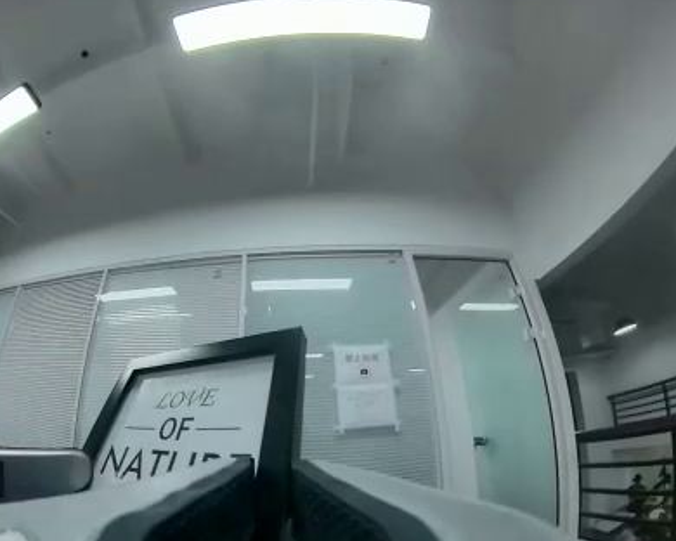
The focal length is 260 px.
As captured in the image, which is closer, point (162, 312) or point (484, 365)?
point (162, 312)

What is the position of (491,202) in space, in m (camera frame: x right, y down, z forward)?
(1.403, -0.651, 2.408)

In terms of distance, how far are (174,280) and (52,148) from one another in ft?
6.878

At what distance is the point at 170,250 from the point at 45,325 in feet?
3.916

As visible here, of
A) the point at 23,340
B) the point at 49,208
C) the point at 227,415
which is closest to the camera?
the point at 227,415

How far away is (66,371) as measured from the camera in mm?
1052

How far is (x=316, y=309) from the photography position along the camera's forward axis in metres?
1.571

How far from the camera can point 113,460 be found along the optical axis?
9.1 centimetres

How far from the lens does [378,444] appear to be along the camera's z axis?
1208 millimetres

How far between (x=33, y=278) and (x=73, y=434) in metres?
1.523

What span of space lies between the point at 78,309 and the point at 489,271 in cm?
321.8

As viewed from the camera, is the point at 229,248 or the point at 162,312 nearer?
the point at 162,312

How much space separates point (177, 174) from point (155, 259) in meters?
0.972

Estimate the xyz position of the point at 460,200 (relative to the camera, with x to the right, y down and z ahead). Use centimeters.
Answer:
(106.0, -62.1, 233.3)

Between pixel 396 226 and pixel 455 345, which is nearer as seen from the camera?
pixel 396 226

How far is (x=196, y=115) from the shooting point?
1.957m

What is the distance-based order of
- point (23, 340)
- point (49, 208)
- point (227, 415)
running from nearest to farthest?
point (227, 415)
point (23, 340)
point (49, 208)

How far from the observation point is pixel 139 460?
9.3 centimetres

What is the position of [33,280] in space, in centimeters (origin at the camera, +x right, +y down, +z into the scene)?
(-255.6, -8.8, 134.2)

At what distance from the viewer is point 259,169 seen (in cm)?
221.0

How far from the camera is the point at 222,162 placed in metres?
2.227

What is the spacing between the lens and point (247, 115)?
2066 millimetres

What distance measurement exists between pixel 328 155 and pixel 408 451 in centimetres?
234.9
